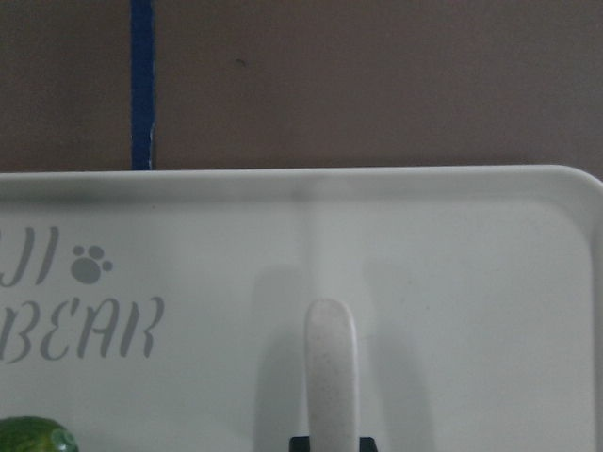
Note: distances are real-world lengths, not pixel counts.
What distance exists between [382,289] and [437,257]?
2.6 cm

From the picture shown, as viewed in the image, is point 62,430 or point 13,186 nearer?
point 62,430

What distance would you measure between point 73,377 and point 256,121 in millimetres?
126

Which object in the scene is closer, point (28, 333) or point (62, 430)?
point (62, 430)

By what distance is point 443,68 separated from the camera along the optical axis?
0.604 ft

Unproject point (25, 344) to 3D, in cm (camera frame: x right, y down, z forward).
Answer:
(-10.9, 4.6, 17.3)

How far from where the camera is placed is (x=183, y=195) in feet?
0.577

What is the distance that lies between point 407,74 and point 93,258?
14.9 cm

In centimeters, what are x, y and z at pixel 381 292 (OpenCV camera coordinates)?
(3.2, 2.6, 17.8)

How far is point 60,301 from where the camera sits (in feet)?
0.570

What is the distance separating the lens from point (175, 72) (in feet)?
0.594

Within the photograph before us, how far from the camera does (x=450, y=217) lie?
0.180 meters

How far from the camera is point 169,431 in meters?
0.173

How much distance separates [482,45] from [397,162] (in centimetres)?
6.2

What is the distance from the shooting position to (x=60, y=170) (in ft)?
0.586

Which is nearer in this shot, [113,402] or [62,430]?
[62,430]

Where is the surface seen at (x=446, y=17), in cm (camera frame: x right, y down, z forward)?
(6.1, -8.9, 18.5)

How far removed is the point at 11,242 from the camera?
0.174 meters

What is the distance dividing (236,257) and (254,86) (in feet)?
0.234

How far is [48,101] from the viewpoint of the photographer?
180 mm
